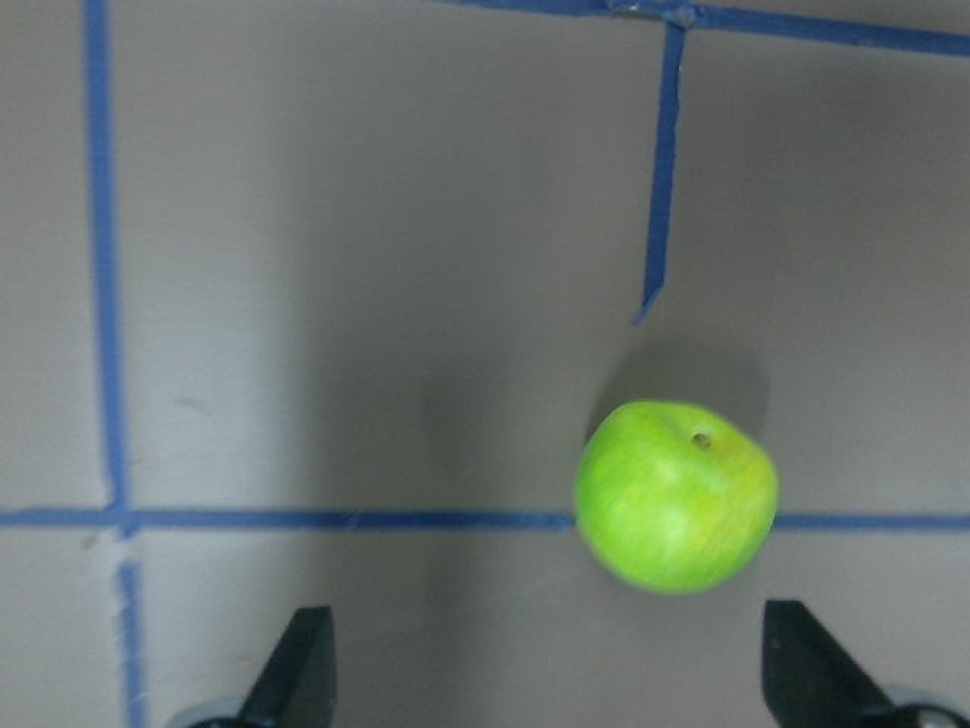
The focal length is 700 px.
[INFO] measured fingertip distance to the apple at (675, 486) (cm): 13
